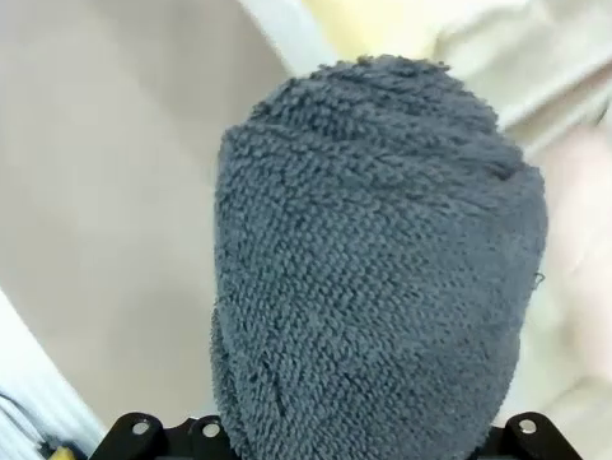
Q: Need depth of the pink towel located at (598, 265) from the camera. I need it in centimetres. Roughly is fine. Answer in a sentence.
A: From the viewpoint of this photo, the pink towel located at (598, 265) is 29 centimetres away.
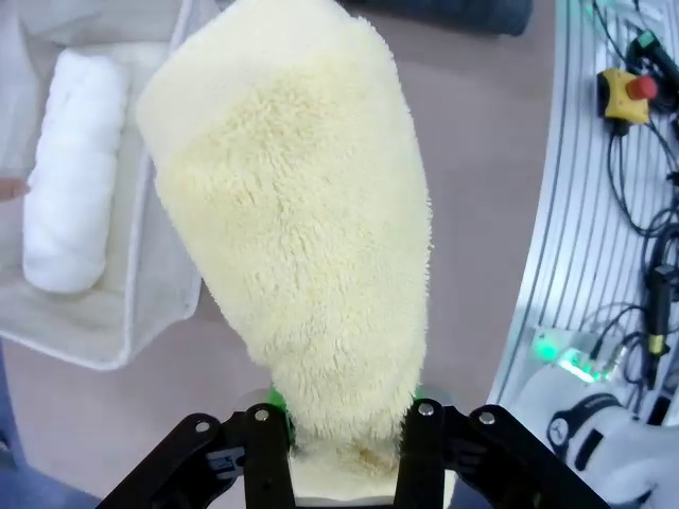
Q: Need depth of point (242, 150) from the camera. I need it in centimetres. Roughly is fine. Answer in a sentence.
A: From the viewpoint of this photo, point (242, 150) is 9 centimetres away.
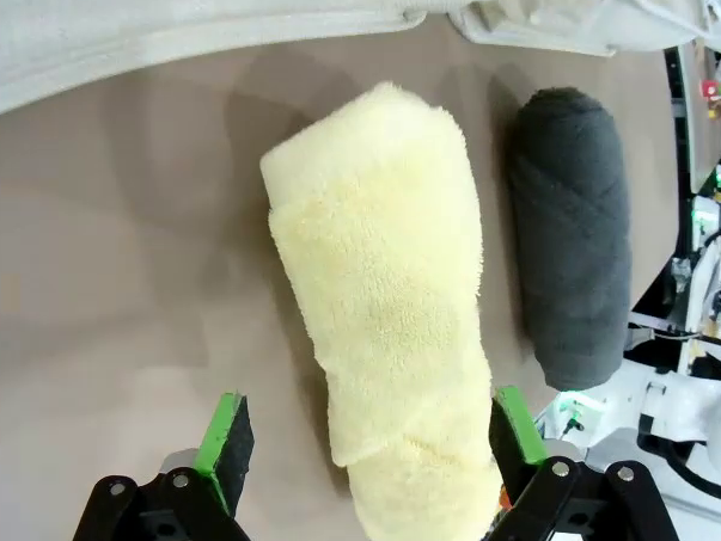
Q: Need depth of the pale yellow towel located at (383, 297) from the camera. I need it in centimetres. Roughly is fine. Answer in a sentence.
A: From the viewpoint of this photo, the pale yellow towel located at (383, 297) is 15 centimetres away.
